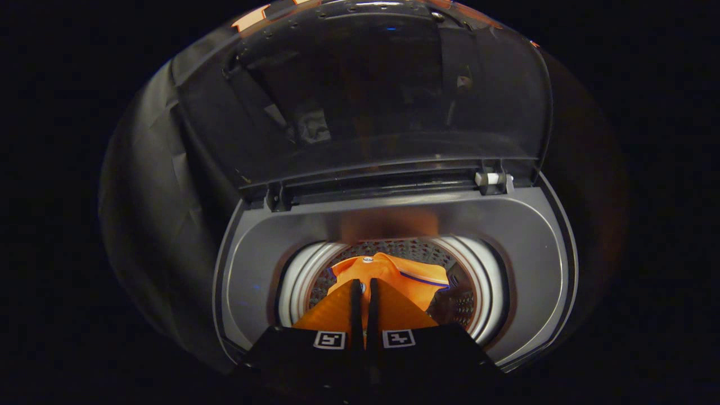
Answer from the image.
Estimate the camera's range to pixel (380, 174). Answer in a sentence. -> Its depth is about 18.5 centimetres.
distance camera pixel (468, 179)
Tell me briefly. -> 16.7 centimetres, roughly.
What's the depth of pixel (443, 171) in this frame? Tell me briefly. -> Looks like 17.0 centimetres.
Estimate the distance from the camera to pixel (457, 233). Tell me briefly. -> Depth: 19.7 centimetres.
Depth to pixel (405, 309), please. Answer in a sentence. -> It's 9.7 centimetres away.
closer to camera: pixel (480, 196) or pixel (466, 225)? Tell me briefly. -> Pixel (480, 196).
